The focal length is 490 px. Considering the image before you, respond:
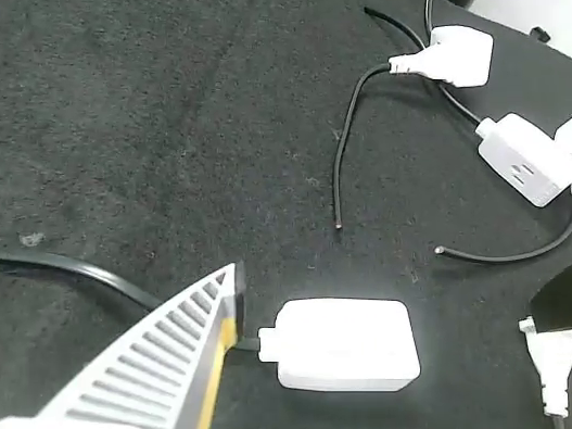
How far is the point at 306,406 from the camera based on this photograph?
18.6 centimetres

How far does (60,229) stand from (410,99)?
0.212 meters

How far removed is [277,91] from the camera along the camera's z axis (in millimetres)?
266

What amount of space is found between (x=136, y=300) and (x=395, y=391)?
10.7cm

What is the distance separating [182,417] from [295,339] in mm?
100

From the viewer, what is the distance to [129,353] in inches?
3.66

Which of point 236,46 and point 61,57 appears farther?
point 236,46

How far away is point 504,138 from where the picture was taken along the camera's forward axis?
0.275 m

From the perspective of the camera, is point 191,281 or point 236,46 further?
point 236,46

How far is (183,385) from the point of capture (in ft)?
0.292

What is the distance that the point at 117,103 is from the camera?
0.746 ft

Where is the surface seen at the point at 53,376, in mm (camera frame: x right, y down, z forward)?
(-76, 53, 163)

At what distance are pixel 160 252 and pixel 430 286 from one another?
0.406 feet

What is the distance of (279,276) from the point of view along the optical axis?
20.9cm

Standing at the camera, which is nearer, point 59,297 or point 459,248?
point 59,297

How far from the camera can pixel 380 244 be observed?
0.236 metres

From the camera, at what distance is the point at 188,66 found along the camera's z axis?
0.835ft

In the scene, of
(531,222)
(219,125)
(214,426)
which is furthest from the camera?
(531,222)

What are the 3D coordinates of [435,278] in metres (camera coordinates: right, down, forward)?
(0.070, 0.030, 0.236)

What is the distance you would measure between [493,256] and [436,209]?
0.118ft

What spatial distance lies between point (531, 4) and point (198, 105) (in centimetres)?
149.0

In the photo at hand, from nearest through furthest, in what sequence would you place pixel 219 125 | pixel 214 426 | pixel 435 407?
pixel 214 426 < pixel 435 407 < pixel 219 125

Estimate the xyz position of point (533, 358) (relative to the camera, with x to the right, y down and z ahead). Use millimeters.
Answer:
(111, 65, 231)
